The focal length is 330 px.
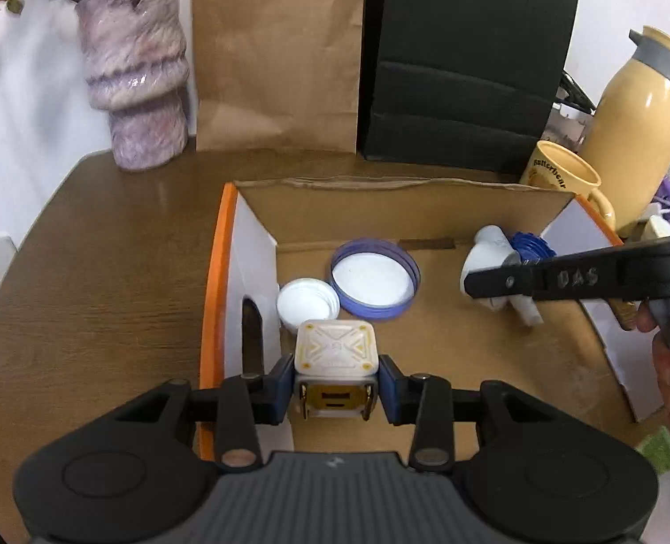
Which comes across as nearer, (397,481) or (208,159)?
(397,481)

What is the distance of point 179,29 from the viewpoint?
270 millimetres

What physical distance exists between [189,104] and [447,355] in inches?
16.68

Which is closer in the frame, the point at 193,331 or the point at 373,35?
the point at 193,331

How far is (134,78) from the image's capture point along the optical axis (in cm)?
25.9

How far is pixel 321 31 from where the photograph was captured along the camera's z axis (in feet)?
0.98

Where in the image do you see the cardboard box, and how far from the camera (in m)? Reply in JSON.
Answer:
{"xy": [401, 193], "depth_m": 0.250}

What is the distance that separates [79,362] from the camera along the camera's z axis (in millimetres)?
185

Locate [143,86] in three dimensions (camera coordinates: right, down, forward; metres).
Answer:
(-0.206, -0.202, 0.270)

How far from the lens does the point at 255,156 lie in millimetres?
377

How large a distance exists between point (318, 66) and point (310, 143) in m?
0.10

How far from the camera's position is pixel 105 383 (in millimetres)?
179

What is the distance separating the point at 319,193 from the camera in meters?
0.24

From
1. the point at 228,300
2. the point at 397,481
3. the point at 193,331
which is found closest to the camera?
the point at 397,481

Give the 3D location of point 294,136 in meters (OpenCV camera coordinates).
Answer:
(-0.050, -0.167, 0.380)

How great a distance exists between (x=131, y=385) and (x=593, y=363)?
362 millimetres

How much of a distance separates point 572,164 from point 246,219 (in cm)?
40.1

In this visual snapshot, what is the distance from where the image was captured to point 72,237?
26.9cm
